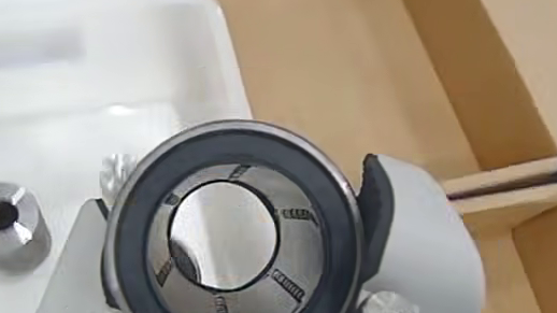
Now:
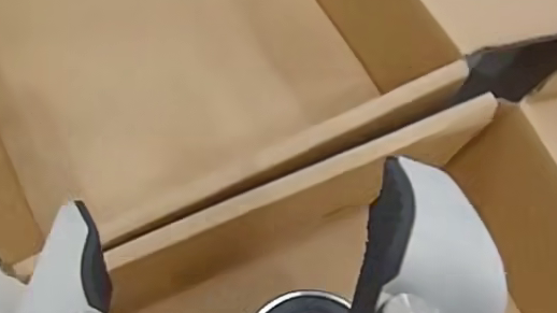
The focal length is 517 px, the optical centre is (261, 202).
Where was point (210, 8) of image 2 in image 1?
[367, 68]
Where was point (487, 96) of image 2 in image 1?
out of view
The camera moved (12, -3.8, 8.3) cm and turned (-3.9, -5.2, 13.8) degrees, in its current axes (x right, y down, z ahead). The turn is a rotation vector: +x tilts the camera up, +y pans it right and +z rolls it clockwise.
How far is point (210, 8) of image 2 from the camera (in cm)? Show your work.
In image 1: (367, 68)
Lens distortion: small
Corrected for the turn = (367, 68) rotated by (3.9, 5.2, -13.8) degrees = (378, -1)
Shift in x = 378 − 210 = 168 px
Pixels from centre = 378 − 261 = 117 px
Depth = (focal length × move right − pixels from centre × move ahead) / shift = (517 × 12 − 117 × 8.3) / 168 = (6204 − 971.1) / 168 = 5232.9 / 168 = 31.1 cm
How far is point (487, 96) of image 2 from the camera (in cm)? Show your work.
In image 1: out of view, so can't triangulate
Depth ≈ 22.1 cm
